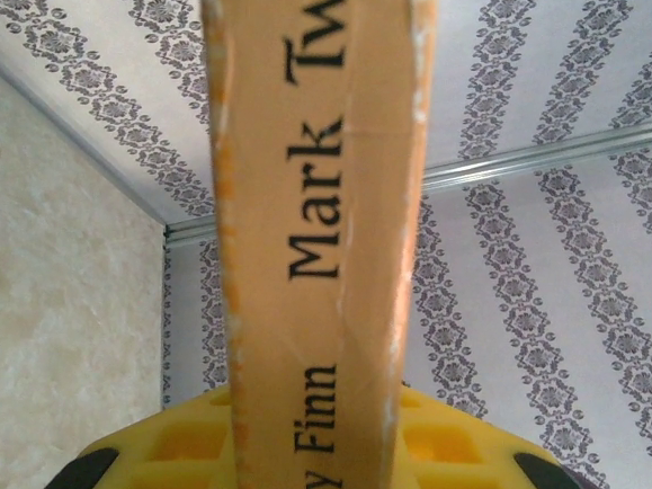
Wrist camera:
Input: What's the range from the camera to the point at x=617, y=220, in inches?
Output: 30.7 inches
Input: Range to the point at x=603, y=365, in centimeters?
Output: 70.1 centimeters
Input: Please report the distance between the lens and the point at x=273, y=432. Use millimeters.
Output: 55 millimeters
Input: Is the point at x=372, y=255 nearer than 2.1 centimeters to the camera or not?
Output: nope
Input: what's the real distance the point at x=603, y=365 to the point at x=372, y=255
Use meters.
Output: 0.802 meters
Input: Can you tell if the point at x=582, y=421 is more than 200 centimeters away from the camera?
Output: nope
